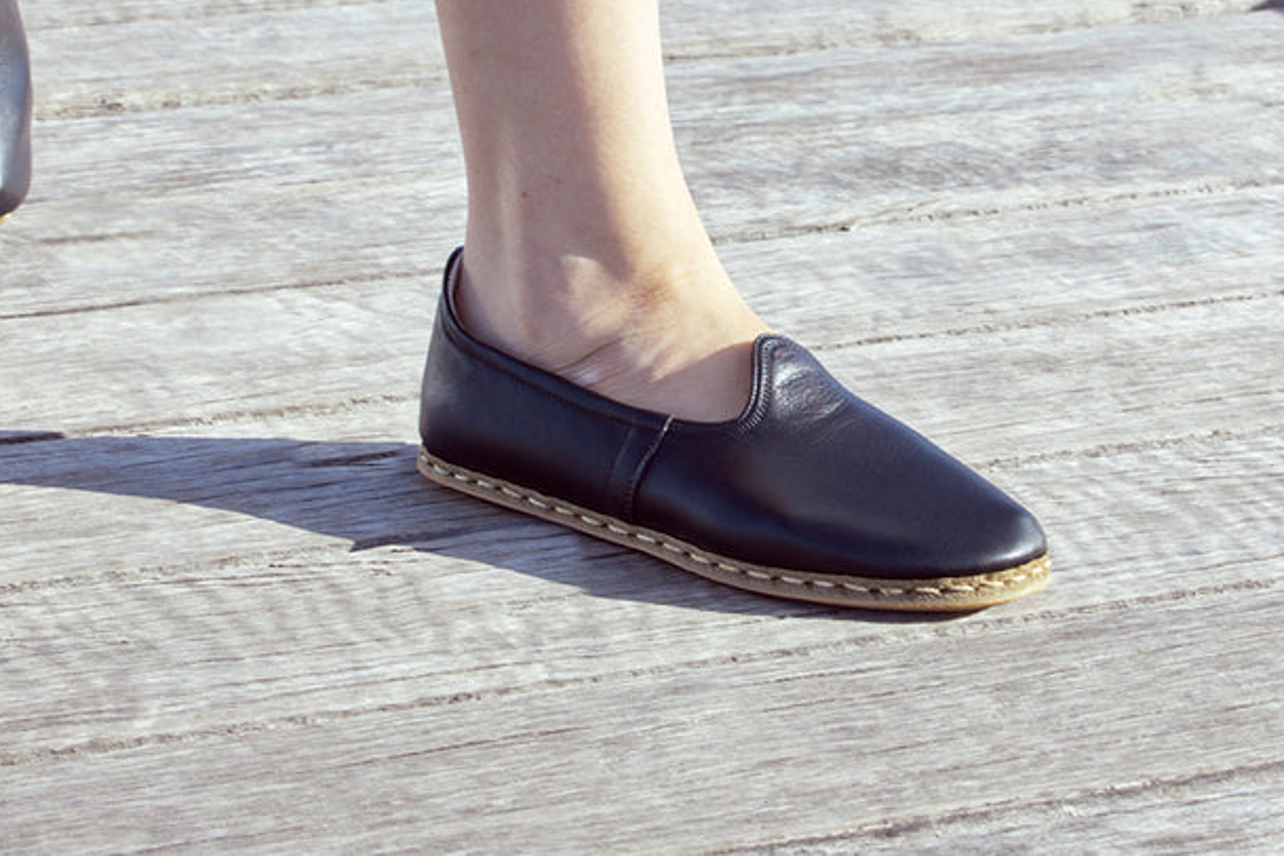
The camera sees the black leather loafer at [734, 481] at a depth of 1.47 m.
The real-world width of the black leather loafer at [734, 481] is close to 0.09 m.
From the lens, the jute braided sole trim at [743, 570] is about 1.46 m away.
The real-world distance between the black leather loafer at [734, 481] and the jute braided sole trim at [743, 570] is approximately 0.03 m.
